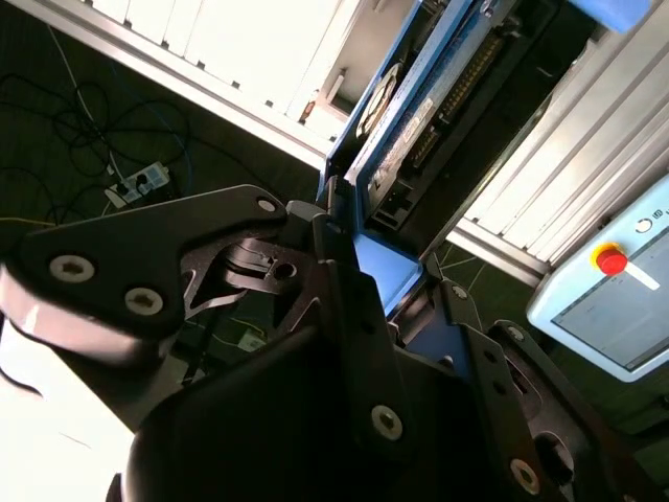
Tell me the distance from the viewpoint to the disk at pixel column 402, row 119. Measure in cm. Around 14.5 cm.
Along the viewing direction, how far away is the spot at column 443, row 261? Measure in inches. Maybe 60.1 in.
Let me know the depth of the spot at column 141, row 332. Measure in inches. I'd say 2.6 in.
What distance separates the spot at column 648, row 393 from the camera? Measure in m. Roughly 1.767 m.
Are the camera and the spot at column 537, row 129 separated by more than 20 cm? yes
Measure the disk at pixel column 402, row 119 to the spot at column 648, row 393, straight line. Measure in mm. Around 2208 mm.
